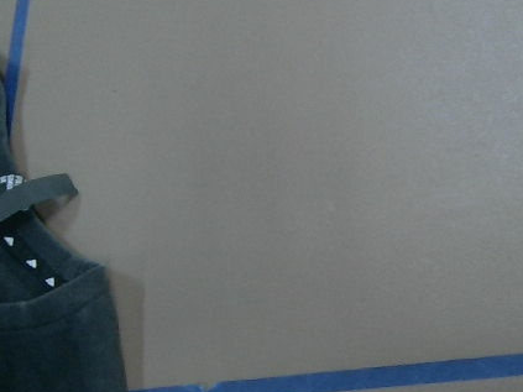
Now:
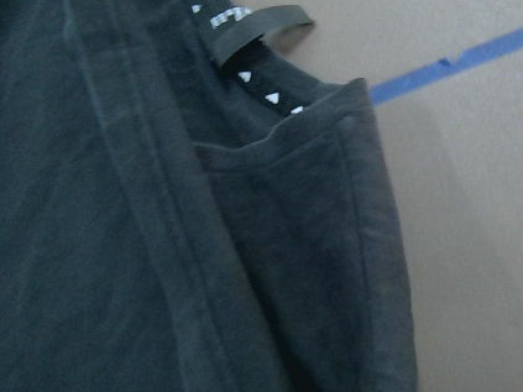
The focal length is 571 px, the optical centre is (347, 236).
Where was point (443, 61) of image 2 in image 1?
[198, 386]
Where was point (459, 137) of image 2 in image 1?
out of view
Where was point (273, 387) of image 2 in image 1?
out of view
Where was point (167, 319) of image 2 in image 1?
out of view
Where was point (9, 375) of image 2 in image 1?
out of view
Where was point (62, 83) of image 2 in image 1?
out of view
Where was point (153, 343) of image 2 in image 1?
out of view
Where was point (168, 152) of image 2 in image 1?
out of view
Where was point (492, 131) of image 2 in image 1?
out of view
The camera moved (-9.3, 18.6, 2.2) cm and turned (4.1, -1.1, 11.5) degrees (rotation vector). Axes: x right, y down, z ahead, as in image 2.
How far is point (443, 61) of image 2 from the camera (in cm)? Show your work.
Same point in image 1: (198, 386)
Lens distortion: small
With the camera's turn undone = (198, 386) rotated by (-4.1, 1.1, -11.5) degrees = (244, 456)
Shift in y = 456 - 61 = 395 px
Pixels from centre = 456 - 236 = 220 px
Depth = (focal length * move down - pixels from centre * move ahead) / shift = (571 * 18.6 - 220 * 2.2) / 395 = (10620.6 - 484) / 395 = 10136.6 / 395 = 25.7 cm
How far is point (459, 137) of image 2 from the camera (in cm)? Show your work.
Same point in image 1: out of view, so can't triangulate
Depth by eye: about 24.2 cm
